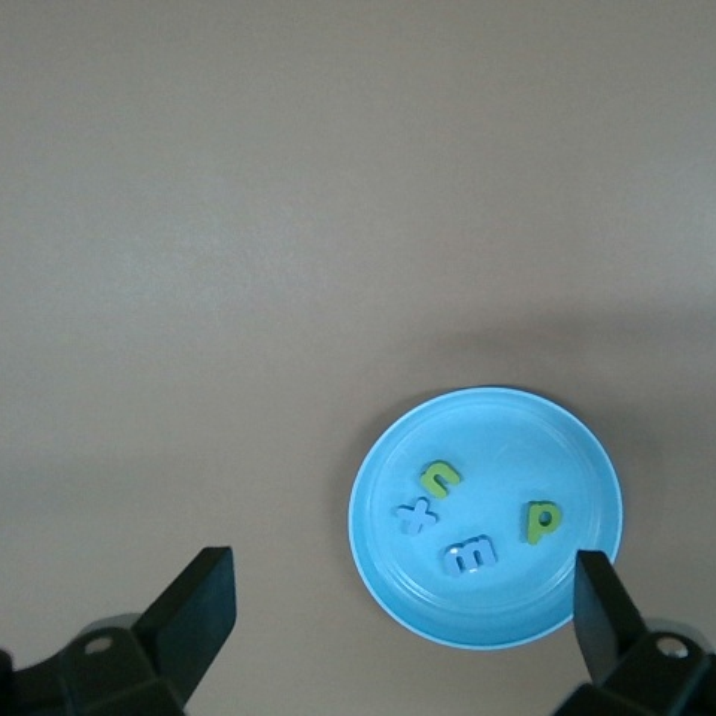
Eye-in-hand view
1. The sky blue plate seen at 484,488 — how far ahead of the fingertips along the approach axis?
270 mm.
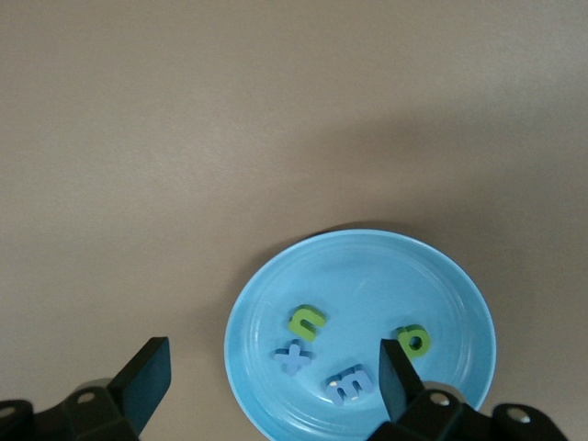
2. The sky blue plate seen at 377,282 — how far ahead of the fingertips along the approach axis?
110 mm.
